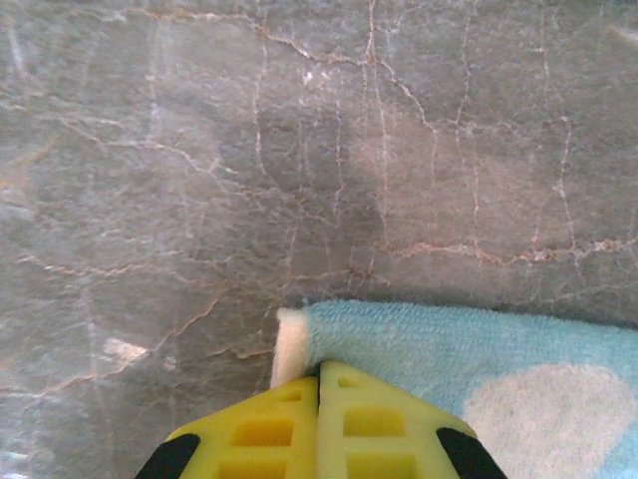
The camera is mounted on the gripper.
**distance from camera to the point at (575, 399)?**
10.1 centimetres.

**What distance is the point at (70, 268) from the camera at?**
8.9 centimetres.

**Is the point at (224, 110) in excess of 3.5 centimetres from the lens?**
Yes.

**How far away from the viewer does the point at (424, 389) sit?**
9.8 centimetres.

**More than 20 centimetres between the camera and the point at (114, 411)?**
No.

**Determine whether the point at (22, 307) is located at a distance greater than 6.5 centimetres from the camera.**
Yes.

